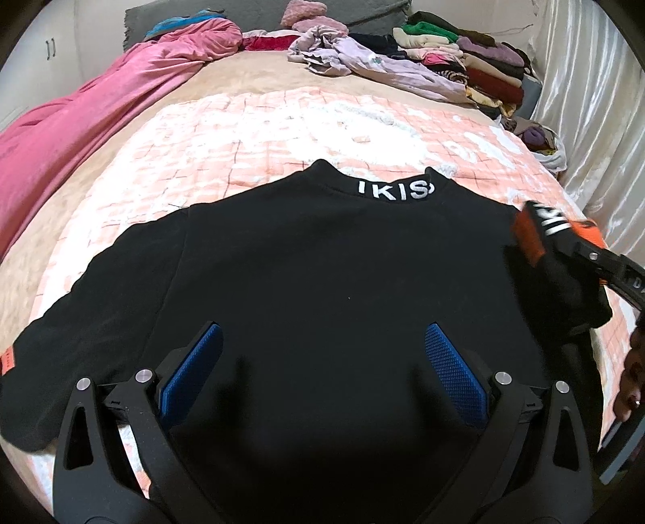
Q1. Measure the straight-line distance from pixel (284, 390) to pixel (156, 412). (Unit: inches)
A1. 2.9 inches

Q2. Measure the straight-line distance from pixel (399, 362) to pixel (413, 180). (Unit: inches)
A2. 6.9 inches

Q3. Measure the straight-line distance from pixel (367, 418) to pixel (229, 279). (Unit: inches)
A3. 4.6 inches

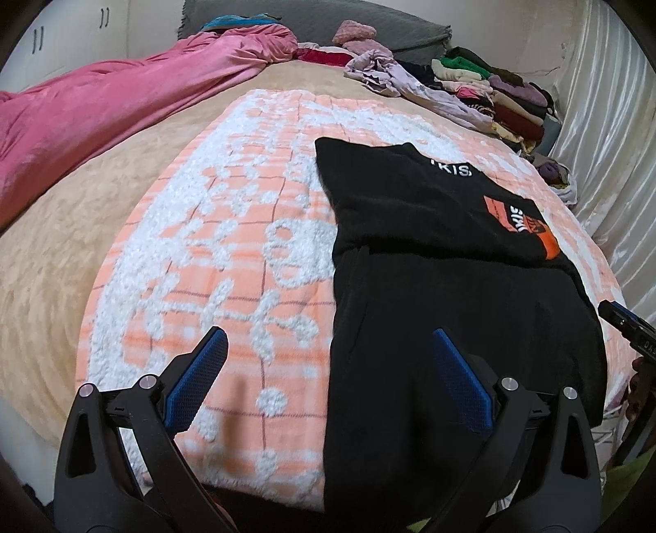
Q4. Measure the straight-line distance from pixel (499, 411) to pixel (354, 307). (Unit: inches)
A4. 4.4 inches

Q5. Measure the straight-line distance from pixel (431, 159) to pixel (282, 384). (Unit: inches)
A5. 14.3 inches

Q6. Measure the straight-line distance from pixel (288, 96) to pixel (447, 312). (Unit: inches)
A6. 23.0 inches

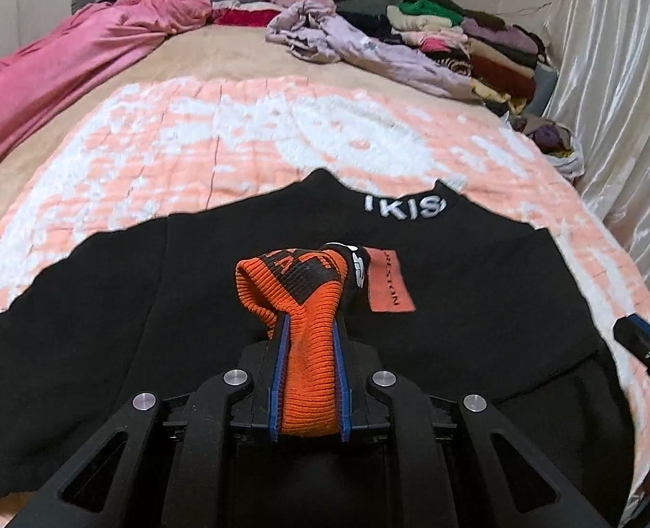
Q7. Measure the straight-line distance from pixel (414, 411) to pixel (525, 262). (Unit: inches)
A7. 9.9 inches

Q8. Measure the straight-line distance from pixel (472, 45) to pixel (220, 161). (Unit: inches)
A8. 66.8 inches

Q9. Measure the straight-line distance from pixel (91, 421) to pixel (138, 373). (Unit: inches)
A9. 1.5 inches

